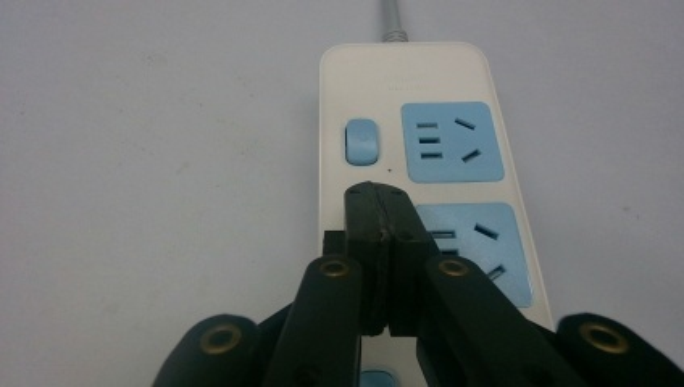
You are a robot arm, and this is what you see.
the spot at x=357, y=81 camera distance = 141 mm
the spot at x=54, y=18 depth (from camera) = 196 mm
farther object (the spot at x=404, y=231 | the spot at x=578, y=273) = the spot at x=578, y=273
